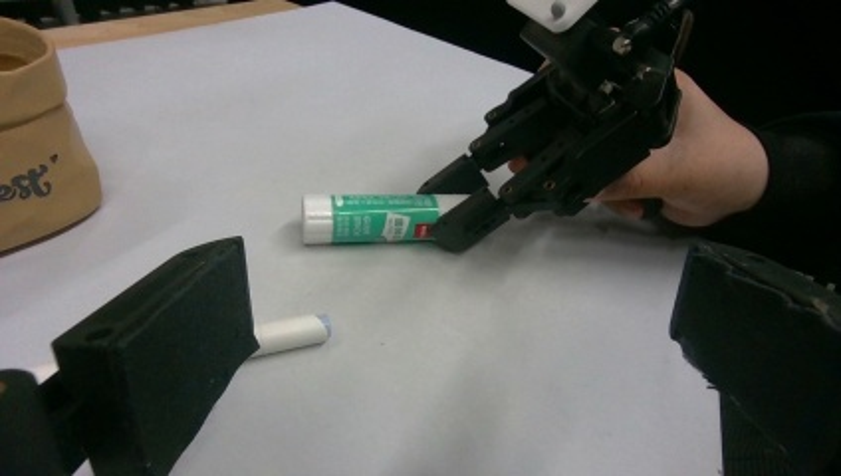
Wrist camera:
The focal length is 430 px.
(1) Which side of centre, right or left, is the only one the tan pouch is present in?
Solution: Left
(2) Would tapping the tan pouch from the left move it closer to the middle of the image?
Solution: Yes
